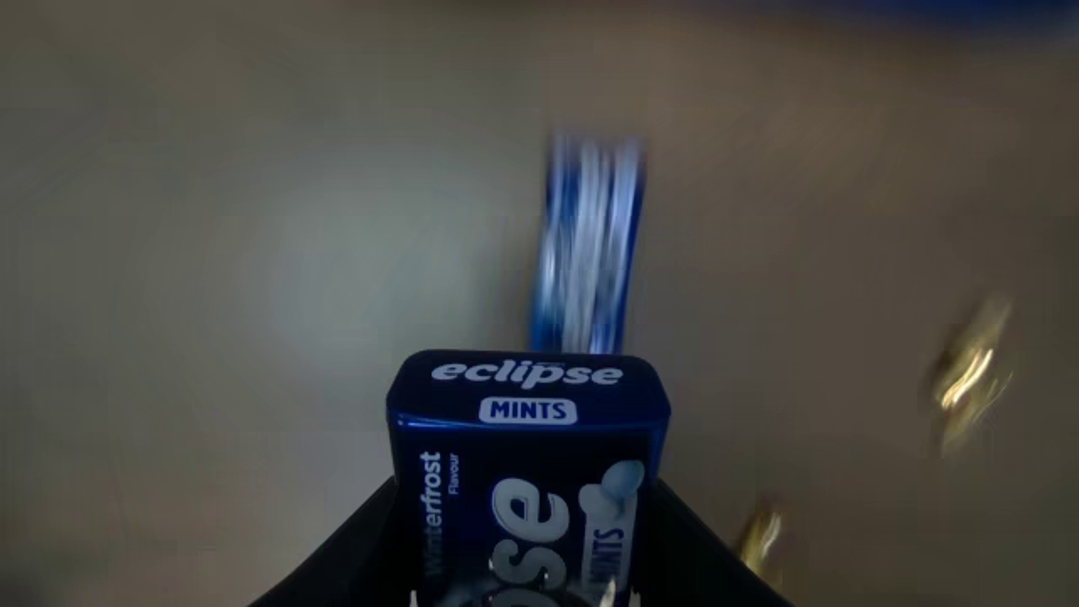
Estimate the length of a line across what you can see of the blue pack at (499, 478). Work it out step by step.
Physical size ≈ 3.5 cm
Opposite edges: (397, 478), (654, 478)
Size in the image = 654 − 397 = 257 px
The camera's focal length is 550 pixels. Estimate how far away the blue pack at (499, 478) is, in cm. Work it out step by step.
Distance = focal length × physical size / size in the image = 550 × 3.5 / 257 = 7.5 cm
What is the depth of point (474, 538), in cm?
7.7
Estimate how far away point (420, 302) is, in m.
0.212
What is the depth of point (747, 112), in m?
0.212
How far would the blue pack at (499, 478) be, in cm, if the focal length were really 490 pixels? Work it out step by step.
Distance = focal length × physical size / size in the image = 490 × 3.5 / 257 = 6.7 cm
